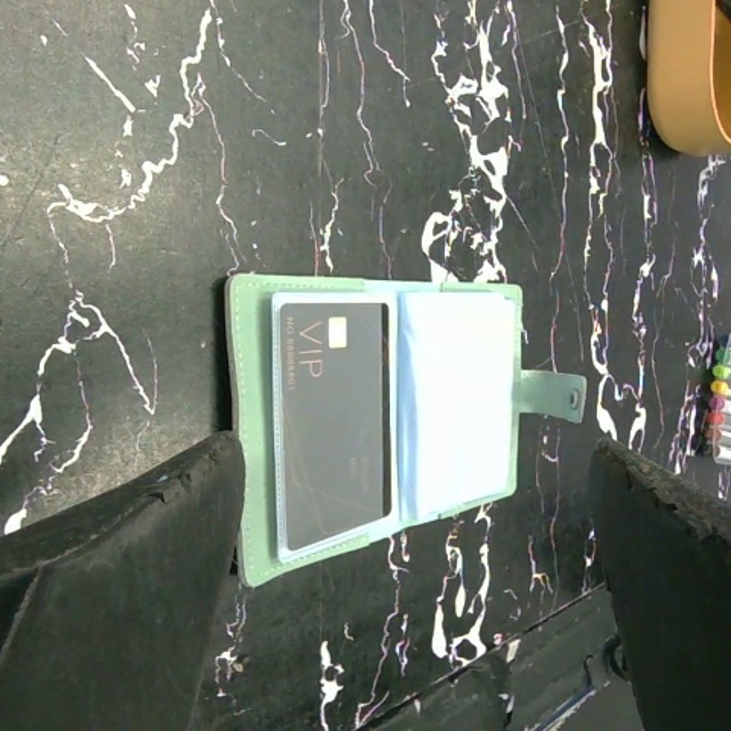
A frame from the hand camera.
The tan oval tray lies at roughly 37.5 cm from the camera.
The card holder at pixel x=465, y=389 lies at roughly 29.3 cm from the camera.
The thin credit card lies at roughly 23.8 cm from the camera.
